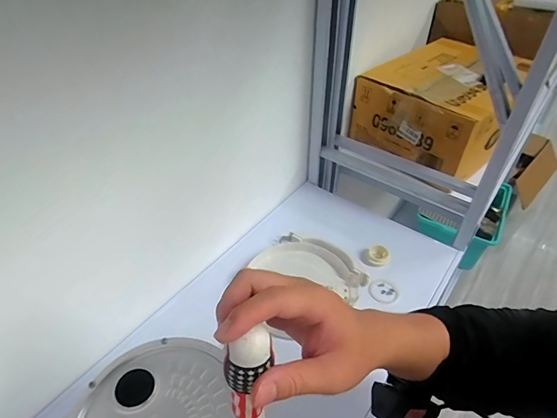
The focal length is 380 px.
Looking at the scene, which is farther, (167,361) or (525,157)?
(525,157)

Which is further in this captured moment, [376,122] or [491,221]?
[491,221]

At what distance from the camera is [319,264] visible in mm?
785

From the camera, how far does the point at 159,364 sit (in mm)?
444

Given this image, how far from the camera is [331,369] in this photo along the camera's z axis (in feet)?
0.87

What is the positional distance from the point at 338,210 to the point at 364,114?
11.88 inches

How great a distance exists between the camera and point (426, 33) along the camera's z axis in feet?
5.23

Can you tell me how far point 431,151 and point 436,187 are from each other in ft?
0.47

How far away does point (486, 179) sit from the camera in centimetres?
106.7

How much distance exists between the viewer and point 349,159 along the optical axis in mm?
933

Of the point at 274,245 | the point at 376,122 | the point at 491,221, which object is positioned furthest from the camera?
the point at 491,221

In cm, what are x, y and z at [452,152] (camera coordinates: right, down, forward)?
(42.9, -14.0, 93.9)

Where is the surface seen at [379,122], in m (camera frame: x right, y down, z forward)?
(0.274, -0.232, 1.031)

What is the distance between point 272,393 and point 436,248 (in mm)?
745

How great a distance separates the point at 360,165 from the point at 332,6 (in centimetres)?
35.0

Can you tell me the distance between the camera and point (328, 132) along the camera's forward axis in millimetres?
951

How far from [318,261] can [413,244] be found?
29.4 centimetres

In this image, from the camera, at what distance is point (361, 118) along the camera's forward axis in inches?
43.50

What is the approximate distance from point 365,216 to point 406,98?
1.000 ft

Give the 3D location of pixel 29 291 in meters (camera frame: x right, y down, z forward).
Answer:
(-0.465, 0.155, 0.720)

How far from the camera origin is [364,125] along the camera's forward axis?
3.652ft

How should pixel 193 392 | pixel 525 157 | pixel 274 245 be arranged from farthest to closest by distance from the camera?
pixel 525 157, pixel 274 245, pixel 193 392
